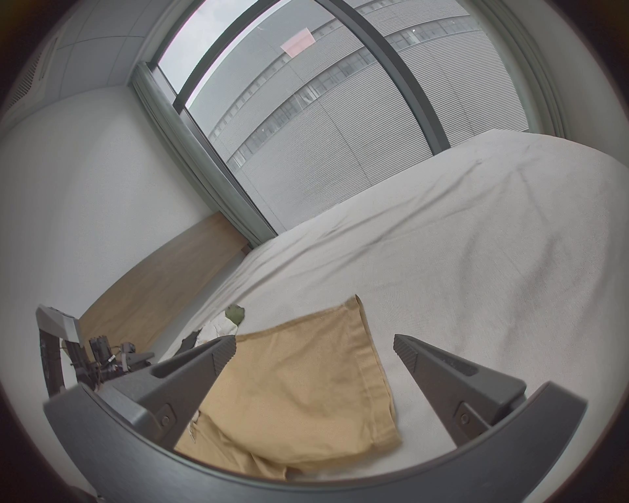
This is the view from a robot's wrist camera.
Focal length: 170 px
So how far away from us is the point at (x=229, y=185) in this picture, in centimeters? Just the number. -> 120.2
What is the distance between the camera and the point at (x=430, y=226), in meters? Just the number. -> 0.322
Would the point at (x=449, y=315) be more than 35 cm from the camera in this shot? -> no
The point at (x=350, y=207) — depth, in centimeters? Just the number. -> 81.2
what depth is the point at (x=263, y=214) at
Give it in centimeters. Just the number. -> 140.3
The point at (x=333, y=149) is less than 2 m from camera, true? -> yes
